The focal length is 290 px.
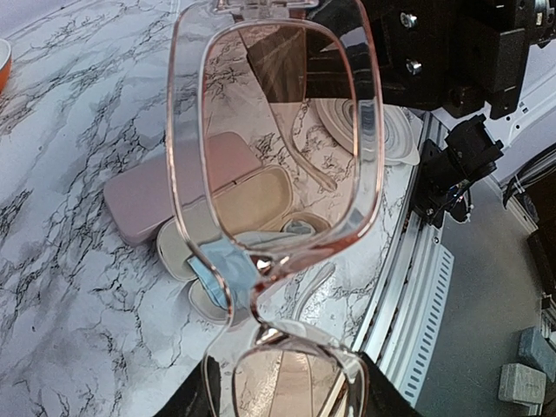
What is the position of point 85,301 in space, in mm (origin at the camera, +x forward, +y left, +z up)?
(220, 182, -79)

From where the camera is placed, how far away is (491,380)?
0.35 metres

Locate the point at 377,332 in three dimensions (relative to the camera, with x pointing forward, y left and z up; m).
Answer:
(0.318, -0.112, -0.140)

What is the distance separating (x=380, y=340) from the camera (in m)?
0.32

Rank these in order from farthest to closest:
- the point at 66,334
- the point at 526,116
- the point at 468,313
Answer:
the point at 468,313, the point at 526,116, the point at 66,334

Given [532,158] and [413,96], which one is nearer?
[413,96]

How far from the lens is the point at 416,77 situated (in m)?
0.10

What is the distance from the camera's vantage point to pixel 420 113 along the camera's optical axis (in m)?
0.59

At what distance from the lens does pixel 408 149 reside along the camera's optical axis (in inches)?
18.28

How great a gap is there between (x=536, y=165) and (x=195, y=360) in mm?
772

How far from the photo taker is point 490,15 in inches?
2.63

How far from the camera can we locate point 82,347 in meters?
0.20

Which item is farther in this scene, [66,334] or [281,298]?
[281,298]

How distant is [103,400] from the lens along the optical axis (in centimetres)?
19.0

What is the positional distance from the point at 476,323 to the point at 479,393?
11.6 centimetres

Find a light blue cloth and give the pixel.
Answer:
(217, 260)

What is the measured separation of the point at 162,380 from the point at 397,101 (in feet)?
0.89

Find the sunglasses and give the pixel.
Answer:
(278,130)

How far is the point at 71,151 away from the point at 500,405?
0.73 metres
